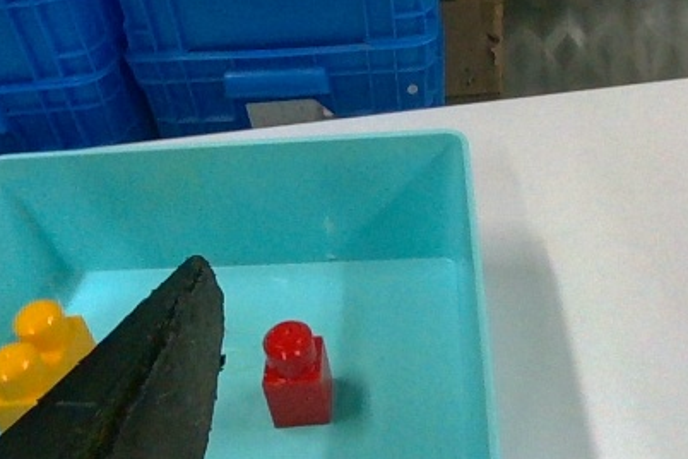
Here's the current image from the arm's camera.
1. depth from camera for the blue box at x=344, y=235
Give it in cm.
47.2cm
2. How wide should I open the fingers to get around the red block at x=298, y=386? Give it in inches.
1.4in
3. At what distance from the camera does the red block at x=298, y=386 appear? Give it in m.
0.358m
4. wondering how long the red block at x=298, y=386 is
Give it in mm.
55mm
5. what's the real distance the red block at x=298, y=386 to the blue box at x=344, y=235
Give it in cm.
13.3cm
